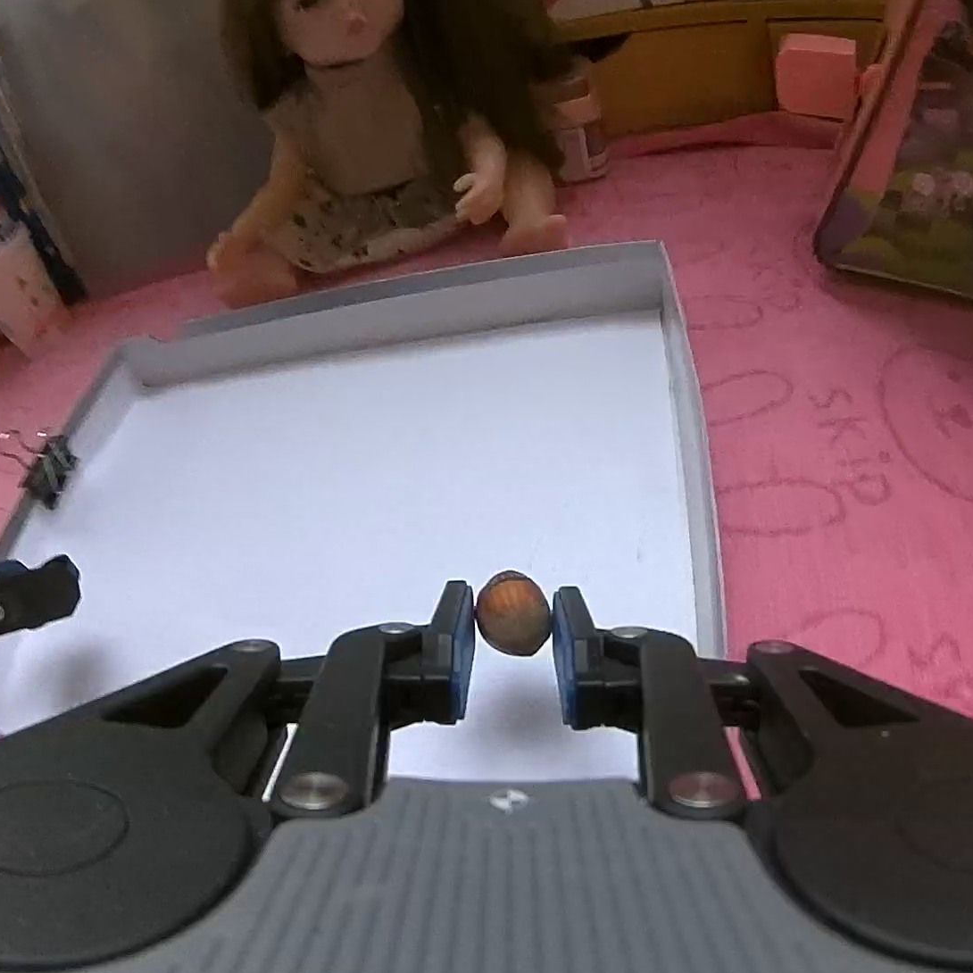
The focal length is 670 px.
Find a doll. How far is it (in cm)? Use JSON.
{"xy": [392, 57], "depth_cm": 31.3}
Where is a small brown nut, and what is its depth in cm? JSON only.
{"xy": [511, 610], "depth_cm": 14.1}
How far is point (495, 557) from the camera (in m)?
0.222
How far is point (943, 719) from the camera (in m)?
0.060
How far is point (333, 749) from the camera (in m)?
0.064
